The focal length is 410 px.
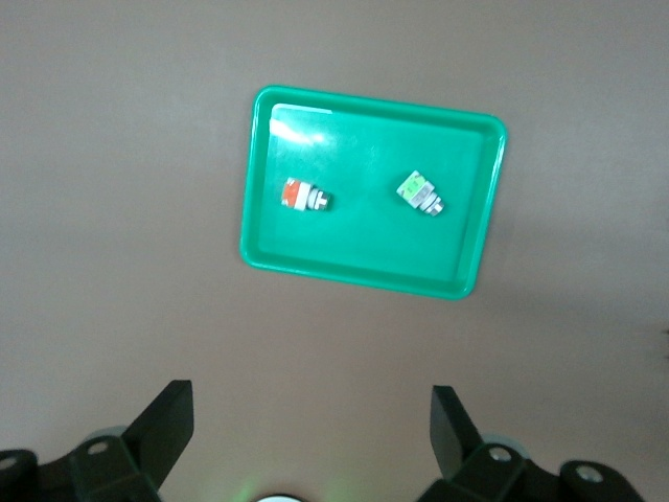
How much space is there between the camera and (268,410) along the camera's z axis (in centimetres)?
66.3

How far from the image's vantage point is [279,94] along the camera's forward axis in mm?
540

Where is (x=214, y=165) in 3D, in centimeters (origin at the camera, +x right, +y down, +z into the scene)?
(-17.7, -12.9, 58.3)

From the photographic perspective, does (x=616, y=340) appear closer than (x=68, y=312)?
Yes

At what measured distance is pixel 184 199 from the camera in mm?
597

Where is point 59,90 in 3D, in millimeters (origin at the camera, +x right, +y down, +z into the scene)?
(-399, -236, 575)

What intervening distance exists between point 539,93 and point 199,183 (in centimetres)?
48.6

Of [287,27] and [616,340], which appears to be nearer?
[287,27]

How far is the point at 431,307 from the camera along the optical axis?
0.61 metres

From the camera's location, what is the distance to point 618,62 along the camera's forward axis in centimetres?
51.7

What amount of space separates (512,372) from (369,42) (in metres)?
0.52

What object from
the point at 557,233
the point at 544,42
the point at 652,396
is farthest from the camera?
the point at 652,396

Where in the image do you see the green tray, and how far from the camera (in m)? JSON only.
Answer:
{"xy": [366, 263], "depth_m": 0.599}

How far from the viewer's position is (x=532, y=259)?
580 mm

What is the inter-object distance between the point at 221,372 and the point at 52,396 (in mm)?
306

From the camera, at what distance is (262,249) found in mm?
605

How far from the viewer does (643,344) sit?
595mm

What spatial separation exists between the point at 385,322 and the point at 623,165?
393 millimetres
